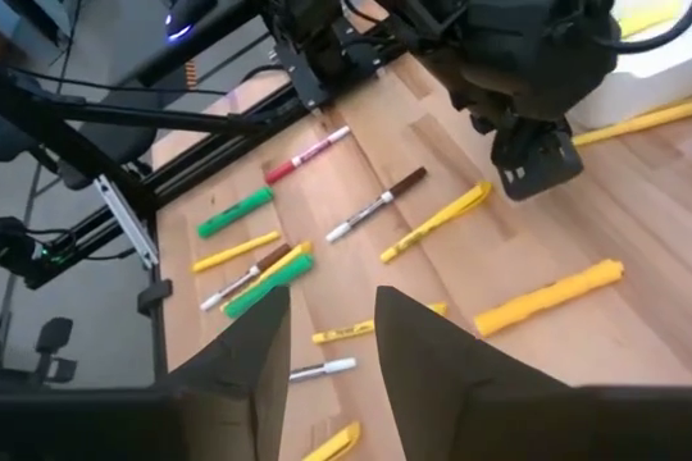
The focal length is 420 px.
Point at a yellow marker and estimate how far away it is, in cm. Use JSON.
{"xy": [604, 273], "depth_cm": 32.6}
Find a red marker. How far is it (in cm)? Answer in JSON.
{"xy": [285, 168], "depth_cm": 57.9}
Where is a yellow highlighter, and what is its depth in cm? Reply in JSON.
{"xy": [342, 442], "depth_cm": 35.9}
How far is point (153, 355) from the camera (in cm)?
53.0
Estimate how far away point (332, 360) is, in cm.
41.0
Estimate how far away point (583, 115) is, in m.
0.400
